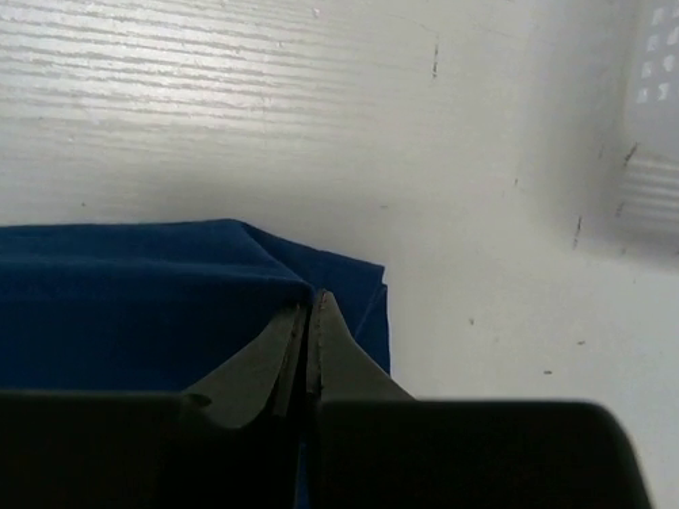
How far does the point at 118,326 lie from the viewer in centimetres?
16.9

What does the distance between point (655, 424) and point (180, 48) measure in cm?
29.4

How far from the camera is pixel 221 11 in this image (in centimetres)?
18.9

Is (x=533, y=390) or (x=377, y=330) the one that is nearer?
(x=377, y=330)

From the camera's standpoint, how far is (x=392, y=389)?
82mm

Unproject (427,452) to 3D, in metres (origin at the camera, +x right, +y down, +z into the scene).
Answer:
(0.005, 0.012, 0.032)

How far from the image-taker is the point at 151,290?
16.8 cm

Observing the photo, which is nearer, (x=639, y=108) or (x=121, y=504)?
(x=121, y=504)

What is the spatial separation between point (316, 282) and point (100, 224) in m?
0.084

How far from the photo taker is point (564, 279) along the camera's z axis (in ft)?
0.818

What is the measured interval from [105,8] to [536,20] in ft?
0.554

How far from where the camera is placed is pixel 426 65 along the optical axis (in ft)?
0.696

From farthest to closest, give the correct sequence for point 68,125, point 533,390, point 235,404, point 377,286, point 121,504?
point 533,390 > point 377,286 > point 68,125 > point 235,404 > point 121,504

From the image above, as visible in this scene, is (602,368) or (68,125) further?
(602,368)

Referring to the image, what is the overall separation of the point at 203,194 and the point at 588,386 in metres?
0.208

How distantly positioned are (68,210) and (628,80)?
0.241 m

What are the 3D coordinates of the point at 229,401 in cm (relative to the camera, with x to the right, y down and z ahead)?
(-1.5, 2.1, 7.4)

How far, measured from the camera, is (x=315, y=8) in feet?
0.645

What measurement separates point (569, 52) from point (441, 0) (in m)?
0.063

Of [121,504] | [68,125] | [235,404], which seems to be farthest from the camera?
[68,125]

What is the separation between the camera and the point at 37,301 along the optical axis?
167 mm

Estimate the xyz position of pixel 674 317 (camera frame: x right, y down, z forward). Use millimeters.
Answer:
(171, 32, 271)

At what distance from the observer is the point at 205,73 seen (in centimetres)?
19.2
